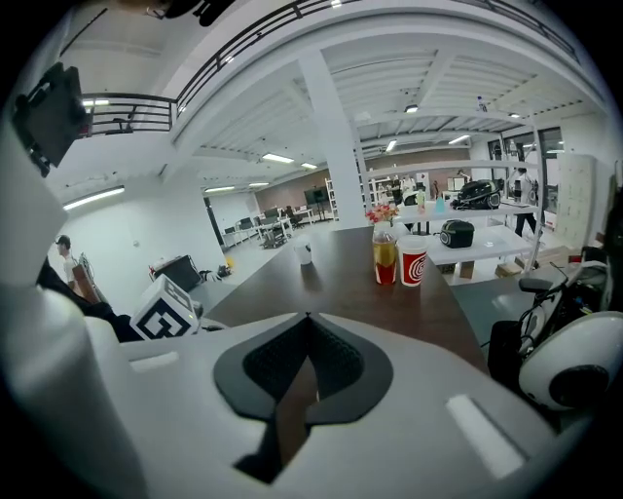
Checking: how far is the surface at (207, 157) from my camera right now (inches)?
92.2 inches
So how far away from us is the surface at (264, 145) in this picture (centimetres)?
292.0 centimetres
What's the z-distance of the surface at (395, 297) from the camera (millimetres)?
357 millimetres
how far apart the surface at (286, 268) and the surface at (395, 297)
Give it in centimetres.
48.3 centimetres
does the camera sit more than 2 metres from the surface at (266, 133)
Yes
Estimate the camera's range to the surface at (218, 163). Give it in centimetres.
299.5 centimetres
